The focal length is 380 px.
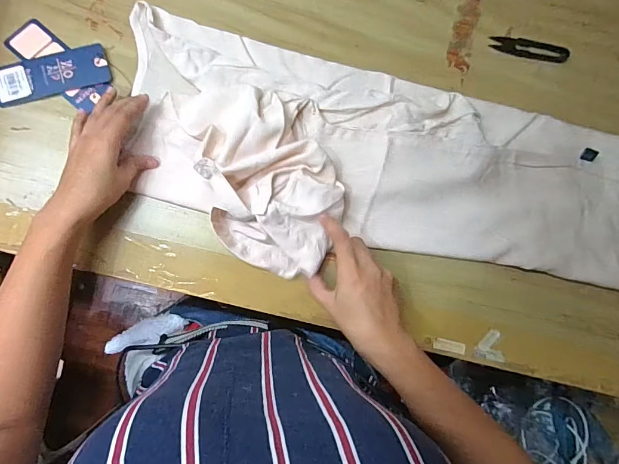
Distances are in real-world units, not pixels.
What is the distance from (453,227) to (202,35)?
0.357m

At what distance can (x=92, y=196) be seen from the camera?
327mm

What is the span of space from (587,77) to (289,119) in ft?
1.343

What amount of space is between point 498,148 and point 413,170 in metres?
0.105

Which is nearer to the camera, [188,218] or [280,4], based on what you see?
[188,218]

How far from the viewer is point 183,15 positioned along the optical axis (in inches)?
16.40

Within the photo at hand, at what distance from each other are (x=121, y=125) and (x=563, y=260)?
503mm

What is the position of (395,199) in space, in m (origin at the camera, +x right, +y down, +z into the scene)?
(0.095, -0.037, 0.435)

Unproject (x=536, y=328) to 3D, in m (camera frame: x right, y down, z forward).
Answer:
(0.259, 0.111, 0.460)

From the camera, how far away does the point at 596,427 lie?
2.420ft

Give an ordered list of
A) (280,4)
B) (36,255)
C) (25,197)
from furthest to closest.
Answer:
(280,4)
(25,197)
(36,255)

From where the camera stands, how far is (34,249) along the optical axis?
304 millimetres

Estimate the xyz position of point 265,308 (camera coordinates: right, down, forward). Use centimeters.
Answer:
(-4.9, 8.2, 40.6)

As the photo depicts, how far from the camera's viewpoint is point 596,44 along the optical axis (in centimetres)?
52.8

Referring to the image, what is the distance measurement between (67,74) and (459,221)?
46.2 centimetres

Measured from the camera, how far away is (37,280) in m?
0.300

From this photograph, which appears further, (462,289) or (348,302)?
(462,289)

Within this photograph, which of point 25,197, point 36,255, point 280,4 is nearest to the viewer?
point 36,255

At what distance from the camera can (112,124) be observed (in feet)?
1.113

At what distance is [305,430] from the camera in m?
0.222

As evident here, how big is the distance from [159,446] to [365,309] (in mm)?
206

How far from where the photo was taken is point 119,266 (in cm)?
37.6
